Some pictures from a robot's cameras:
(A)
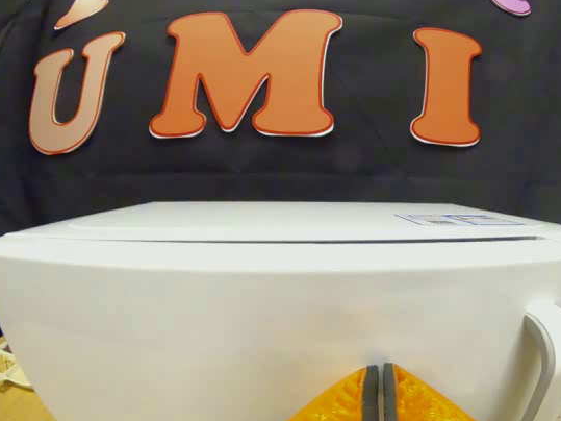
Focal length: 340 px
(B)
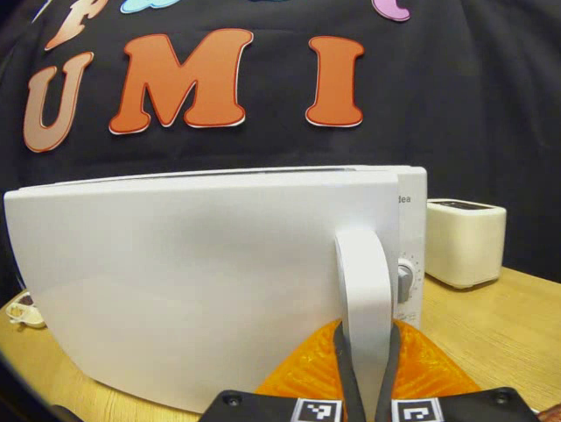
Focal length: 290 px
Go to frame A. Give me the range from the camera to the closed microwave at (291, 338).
The camera is 12.4 centimeters from the closed microwave at (291, 338).
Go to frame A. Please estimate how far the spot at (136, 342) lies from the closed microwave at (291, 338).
About 7.2 centimeters, straight-line.
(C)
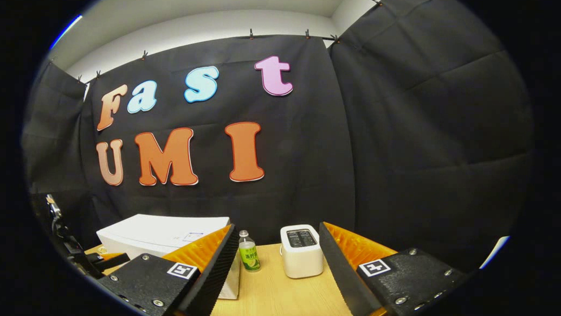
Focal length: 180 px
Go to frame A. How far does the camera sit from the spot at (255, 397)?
About 12.8 centimeters from the camera.
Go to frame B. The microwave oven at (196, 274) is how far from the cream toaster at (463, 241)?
Around 39.2 centimeters, point to point.
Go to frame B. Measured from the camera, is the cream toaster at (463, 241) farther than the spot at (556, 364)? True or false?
true
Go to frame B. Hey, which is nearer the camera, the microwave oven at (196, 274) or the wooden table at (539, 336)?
The microwave oven is nearer the lens.
